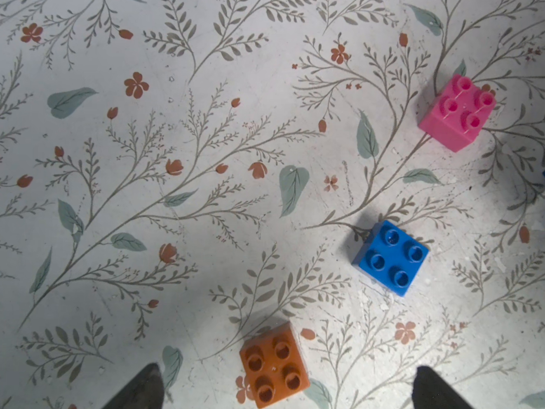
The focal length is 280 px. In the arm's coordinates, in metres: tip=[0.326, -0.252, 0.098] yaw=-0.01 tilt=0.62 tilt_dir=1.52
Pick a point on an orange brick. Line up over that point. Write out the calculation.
Orange brick: pixel (270, 354)
Where the gripper would land: (293, 336)
Gap right in the image ≈ -0.013 m
Gap up in the image ≈ -0.009 m
Image right, in the arm's axes = (cos(yaw), sin(yaw)) = (cos(-0.01), sin(-0.01)) = (1.000, -0.010)
Image up, in the arm's axes = (-sin(yaw), cos(yaw)) = (0.010, 1.000)
Move = gap right · image right + gap up · image up = -0.013 · (1.000, -0.010) + (-0.009) · (0.010, 1.000) = (-0.013, -0.009) m
Goal = tip + move = (0.326, -0.252) + (-0.013, -0.009) = (0.313, -0.261) m
Length of the move = √((-0.013)² + (-0.009)²) = 0.016 m
Lined up to begin with (within 0.02 m)? 0.016 < 0.02, so yes
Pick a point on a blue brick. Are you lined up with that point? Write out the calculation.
Blue brick: pixel (391, 256)
Where the gripper would land: (293, 336)
Gap right in the image ≈ 0.058 m
Gap up in the image ≈ 0.043 m
Image right, in the arm's axes = (cos(yaw), sin(yaw)) = (cos(-0.01), sin(-0.01)) = (1.000, -0.010)
Image up, in the arm's axes = (-sin(yaw), cos(yaw)) = (0.010, 1.000)
Move = gap right · image right + gap up · image up = 0.058 · (1.000, -0.010) + 0.043 · (0.010, 1.000) = (0.058, 0.042) m
Goal = tip + move = (0.326, -0.252) + (0.058, 0.042) = (0.384, -0.210) m
Length of the move = √(0.058² + 0.042²) = 0.072 m
Lined up (within 0.02 m)? 0.072 ≥ 0.02, so no
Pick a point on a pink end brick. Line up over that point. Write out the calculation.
Pink end brick: pixel (459, 110)
Where the gripper would land: (293, 336)
Gap right in the image ≈ 0.105 m
Gap up in the image ≈ 0.127 m
Image right, in the arm's axes = (cos(yaw), sin(yaw)) = (cos(-0.01), sin(-0.01)) = (1.000, -0.010)
Image up, in the arm's axes = (-sin(yaw), cos(yaw)) = (0.010, 1.000)
Move = gap right · image right + gap up · image up = 0.105 · (1.000, -0.010) + 0.127 · (0.010, 1.000) = (0.106, 0.126) m
Goal = tip + move = (0.326, -0.252) + (0.106, 0.126) = (0.432, -0.126) m
Length of the move = √(0.106² + 0.126²) = 0.165 m
Lined up to begin with (within 0.02 m)? 0.165 ≥ 0.02, so no
